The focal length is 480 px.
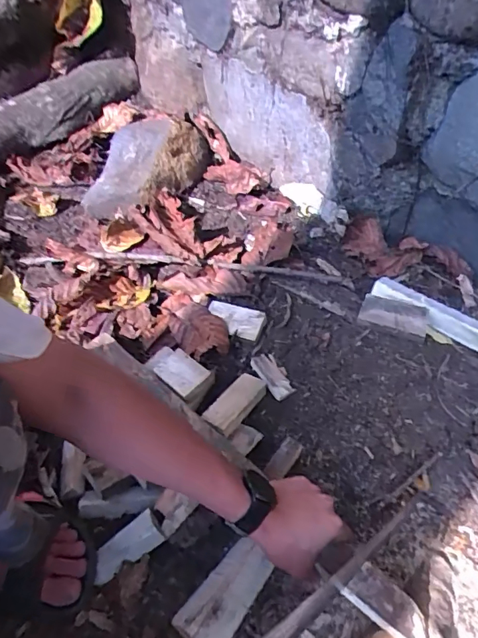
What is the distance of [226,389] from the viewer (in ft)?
2.300

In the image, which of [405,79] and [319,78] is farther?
[319,78]

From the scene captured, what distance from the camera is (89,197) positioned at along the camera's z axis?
1.024 m

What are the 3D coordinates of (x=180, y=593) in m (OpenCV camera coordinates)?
(-0.068, 0.320, 0.554)

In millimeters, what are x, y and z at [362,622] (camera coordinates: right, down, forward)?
(132, 324, 509)

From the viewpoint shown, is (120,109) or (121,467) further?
(120,109)

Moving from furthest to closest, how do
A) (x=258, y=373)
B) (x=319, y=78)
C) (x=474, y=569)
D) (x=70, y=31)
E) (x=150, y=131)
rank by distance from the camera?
1. (x=70, y=31)
2. (x=150, y=131)
3. (x=319, y=78)
4. (x=258, y=373)
5. (x=474, y=569)

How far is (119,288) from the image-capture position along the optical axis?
85.1 centimetres

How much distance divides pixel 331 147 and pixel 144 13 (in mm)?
665

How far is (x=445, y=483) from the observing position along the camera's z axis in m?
0.610

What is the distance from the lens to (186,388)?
674mm

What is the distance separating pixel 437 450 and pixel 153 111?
1050 millimetres

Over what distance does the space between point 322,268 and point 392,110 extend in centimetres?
27.8

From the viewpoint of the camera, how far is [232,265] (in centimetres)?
85.7

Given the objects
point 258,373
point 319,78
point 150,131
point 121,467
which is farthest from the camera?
point 150,131

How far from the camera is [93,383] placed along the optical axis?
0.394 metres

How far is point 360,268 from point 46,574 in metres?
0.647

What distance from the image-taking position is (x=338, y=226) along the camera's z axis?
88.3cm

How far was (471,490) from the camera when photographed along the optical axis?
0.601 m

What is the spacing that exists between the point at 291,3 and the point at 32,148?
2.253 feet

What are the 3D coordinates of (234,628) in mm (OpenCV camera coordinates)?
(-5, 336, 517)

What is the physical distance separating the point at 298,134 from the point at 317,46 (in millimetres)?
151
